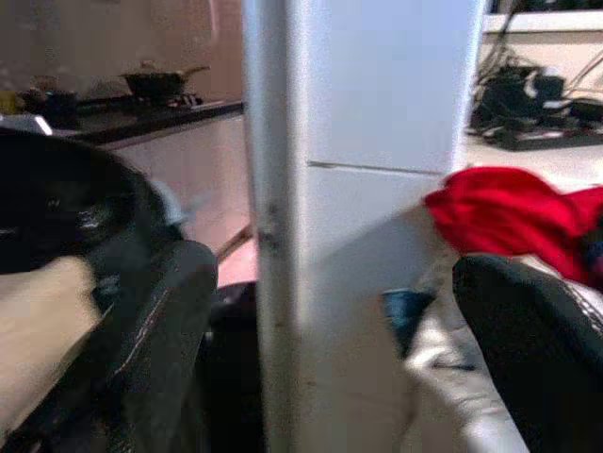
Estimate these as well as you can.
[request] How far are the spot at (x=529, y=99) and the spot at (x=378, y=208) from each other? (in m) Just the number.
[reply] 0.630
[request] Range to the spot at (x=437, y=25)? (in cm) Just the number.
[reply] 27.8
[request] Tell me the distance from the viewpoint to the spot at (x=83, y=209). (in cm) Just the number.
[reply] 28.9
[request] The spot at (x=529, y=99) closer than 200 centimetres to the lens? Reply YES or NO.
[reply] YES
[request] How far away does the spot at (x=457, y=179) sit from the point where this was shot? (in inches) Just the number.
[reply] 11.8
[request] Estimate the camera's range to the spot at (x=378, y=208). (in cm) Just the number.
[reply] 34.3
